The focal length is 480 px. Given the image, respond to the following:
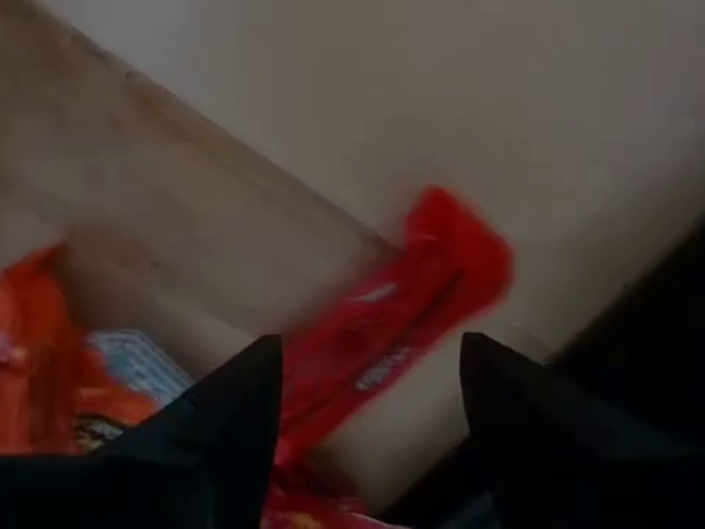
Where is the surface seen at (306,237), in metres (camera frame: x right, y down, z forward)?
(-0.012, -0.007, 0.119)

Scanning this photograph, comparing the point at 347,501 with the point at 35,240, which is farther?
the point at 347,501

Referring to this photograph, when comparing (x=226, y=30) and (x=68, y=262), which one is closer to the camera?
(x=226, y=30)

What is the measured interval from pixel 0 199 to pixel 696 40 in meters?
0.160

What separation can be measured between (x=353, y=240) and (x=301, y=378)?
4.0cm

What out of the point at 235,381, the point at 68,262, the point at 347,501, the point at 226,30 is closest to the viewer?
the point at 235,381

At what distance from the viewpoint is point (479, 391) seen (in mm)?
96

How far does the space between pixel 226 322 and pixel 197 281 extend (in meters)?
0.014

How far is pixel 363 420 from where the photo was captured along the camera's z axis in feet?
0.482

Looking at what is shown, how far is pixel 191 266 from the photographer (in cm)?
12.1

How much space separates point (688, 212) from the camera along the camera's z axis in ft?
0.399

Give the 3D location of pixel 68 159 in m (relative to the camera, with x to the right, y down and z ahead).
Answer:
(-0.066, -0.024, 0.106)

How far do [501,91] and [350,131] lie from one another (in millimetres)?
34

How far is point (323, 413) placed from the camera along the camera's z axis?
0.426ft

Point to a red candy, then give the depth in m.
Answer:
[420,300], 0.118 m

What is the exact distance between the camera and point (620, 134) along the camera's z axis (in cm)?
11.2

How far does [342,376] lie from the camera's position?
126mm

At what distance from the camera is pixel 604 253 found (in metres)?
0.126
